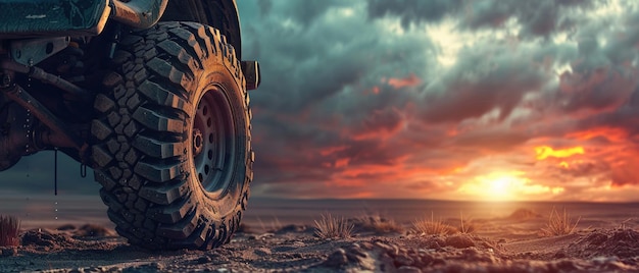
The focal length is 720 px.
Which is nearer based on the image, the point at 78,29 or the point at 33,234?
the point at 78,29

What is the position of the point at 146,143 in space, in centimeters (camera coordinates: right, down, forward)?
(-142, 5, 590)

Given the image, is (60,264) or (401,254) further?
(60,264)

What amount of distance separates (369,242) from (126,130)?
2.62 metres

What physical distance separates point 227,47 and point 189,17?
1027 mm

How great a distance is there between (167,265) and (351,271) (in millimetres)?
1747

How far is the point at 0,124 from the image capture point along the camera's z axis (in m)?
6.61

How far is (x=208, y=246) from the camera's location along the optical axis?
22.4 feet

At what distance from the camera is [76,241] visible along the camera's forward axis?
8.43m

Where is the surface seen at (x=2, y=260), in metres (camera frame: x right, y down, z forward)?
(-2.70, 1.06, 6.12)

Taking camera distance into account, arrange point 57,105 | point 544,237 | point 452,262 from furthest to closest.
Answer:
point 544,237 > point 57,105 > point 452,262

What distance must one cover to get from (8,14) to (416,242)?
373 centimetres

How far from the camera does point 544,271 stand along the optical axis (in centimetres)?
348

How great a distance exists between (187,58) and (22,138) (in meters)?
1.71

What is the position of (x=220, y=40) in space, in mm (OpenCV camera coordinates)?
(-1016, -995, 7418)

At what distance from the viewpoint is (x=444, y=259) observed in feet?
12.9

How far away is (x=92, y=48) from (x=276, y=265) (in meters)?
2.90

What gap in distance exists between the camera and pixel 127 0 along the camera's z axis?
6422 mm

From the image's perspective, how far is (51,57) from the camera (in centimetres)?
623

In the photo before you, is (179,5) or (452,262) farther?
(179,5)

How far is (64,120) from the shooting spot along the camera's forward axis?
21.5 ft

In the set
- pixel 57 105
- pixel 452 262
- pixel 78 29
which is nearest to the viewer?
pixel 452 262

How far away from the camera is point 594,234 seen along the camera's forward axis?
20.6 feet
